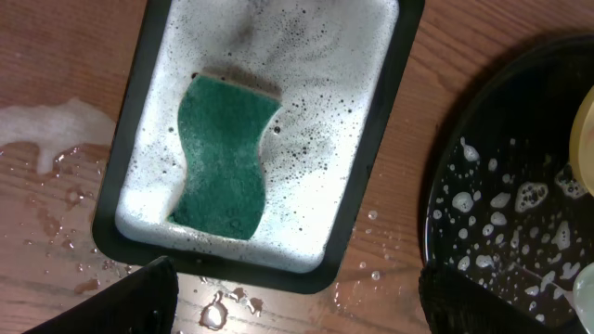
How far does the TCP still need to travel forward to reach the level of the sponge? 13.2 cm
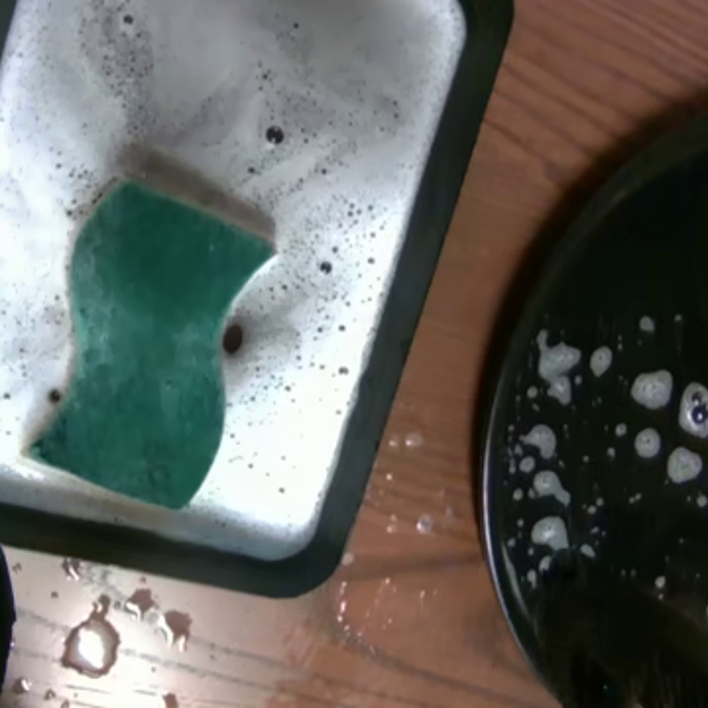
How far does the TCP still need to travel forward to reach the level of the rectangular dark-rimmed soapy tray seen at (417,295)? 20.1 cm
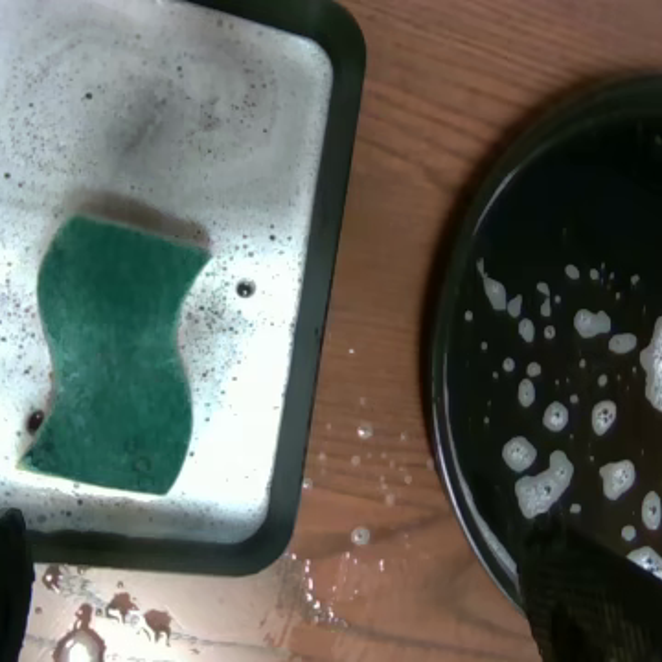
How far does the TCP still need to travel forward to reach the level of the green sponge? 15.6 cm
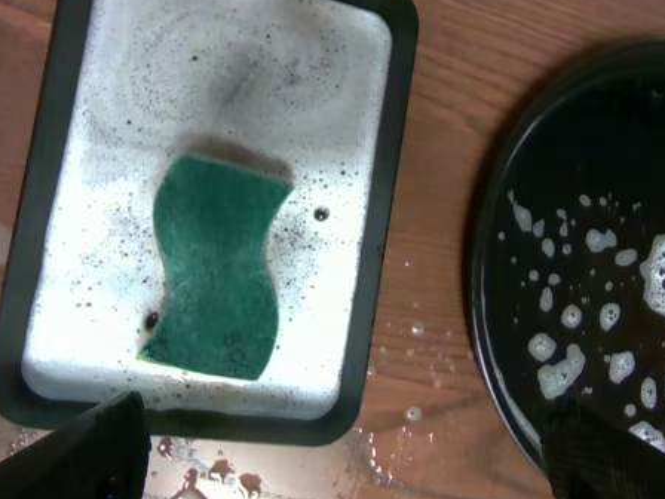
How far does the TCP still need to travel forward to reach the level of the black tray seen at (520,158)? 25.7 cm
